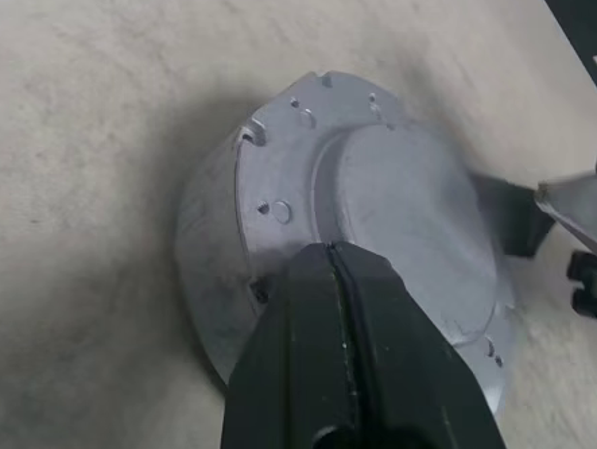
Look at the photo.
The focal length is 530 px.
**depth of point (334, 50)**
0.217 m

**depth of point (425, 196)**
0.140 m

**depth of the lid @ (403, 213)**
0.130 m

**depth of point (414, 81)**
0.258 m

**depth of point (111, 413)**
0.103 m

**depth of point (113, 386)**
0.105 m

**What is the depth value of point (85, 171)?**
0.119 m

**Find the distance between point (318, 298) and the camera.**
0.075 m

